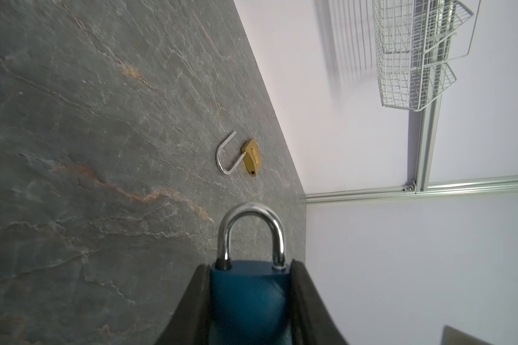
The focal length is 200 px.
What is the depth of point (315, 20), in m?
0.473
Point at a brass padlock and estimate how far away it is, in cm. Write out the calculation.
Position in the image: (253, 159)
Endpoints: (247, 141), (257, 174)
Apparent size = √((257 − 247)² + (174 − 141)²) = 34 px
Real size ≈ 6.2 cm
Depth = focal length × real size / apparent size = 200 × 6.2 / 34 = 36.5 cm
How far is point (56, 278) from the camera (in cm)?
12.7
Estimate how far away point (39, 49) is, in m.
0.136
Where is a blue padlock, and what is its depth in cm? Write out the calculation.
Position in the image: (249, 285)
Endpoints: (210, 273), (290, 273)
Apparent size = 290 − 210 = 80 px
Real size ≈ 3.4 cm
Depth = focal length × real size / apparent size = 200 × 3.4 / 80 = 8.5 cm
